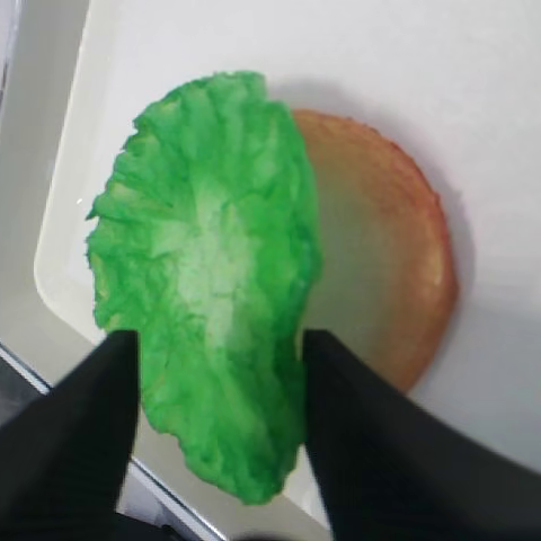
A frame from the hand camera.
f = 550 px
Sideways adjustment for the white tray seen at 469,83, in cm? 6.6 cm right.
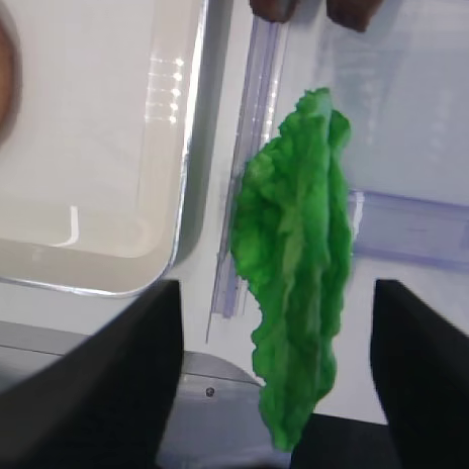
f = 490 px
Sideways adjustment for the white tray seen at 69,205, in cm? 10.2 cm left.
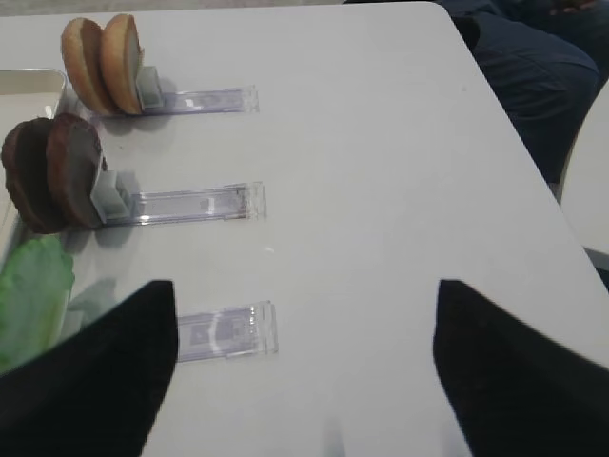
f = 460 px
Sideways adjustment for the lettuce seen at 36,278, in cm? 15.8 cm left.
